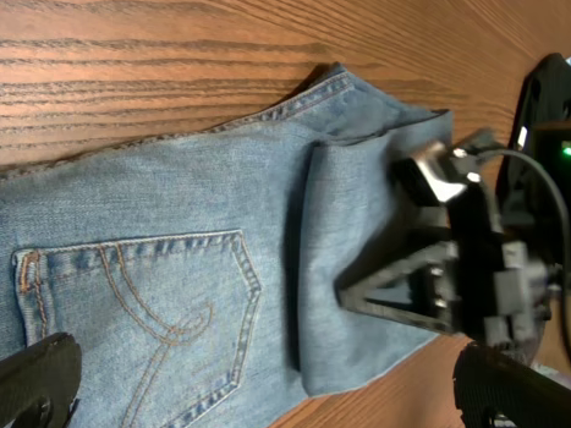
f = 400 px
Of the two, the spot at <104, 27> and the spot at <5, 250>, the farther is the spot at <104, 27>.
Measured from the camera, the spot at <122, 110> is 0.19 m away.
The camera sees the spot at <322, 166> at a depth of 0.25 m.
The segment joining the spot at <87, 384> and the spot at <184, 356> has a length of 0.06 m.
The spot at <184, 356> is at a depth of 0.22 m.
